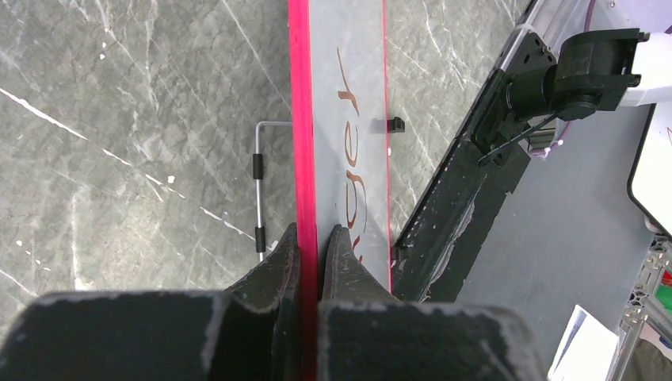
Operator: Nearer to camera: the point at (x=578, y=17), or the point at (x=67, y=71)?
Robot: point at (x=67, y=71)
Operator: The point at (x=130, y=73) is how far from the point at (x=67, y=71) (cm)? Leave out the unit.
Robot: 4.7
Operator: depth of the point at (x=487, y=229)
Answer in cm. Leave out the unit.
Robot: 48.5
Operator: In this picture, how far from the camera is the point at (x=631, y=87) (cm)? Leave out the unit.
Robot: 34.4
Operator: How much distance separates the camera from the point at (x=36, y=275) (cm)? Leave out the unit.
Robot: 28.9
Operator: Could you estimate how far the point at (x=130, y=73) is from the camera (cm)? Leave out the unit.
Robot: 31.0
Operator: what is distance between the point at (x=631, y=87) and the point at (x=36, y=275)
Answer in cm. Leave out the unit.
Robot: 58.7
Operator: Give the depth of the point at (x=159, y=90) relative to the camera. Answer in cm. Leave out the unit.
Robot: 32.0
